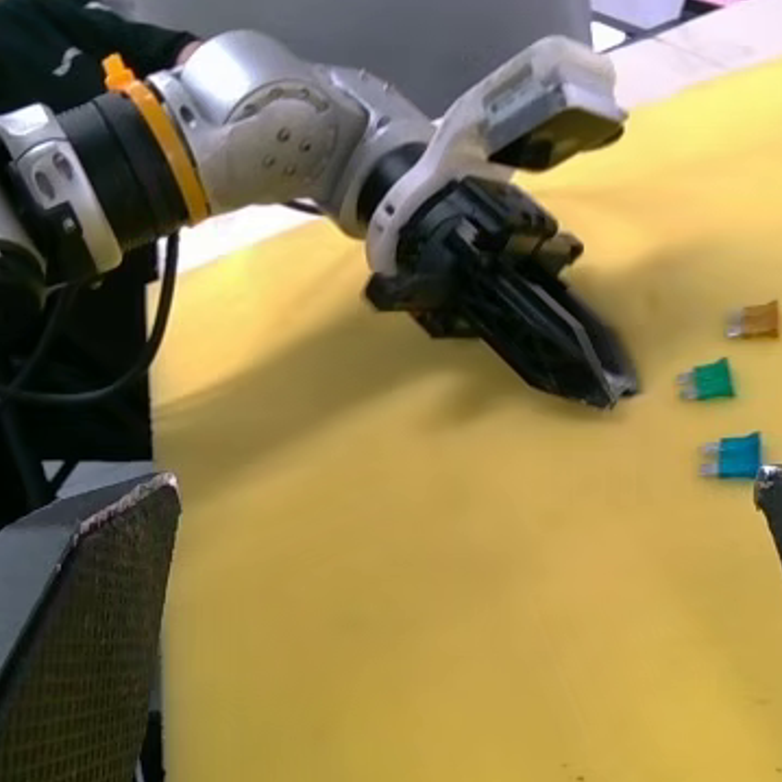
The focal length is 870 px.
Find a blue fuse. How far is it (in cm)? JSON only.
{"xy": [732, 460], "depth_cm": 26.5}
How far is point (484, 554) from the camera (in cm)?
26.8
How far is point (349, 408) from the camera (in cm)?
34.6
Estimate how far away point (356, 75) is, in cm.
36.9
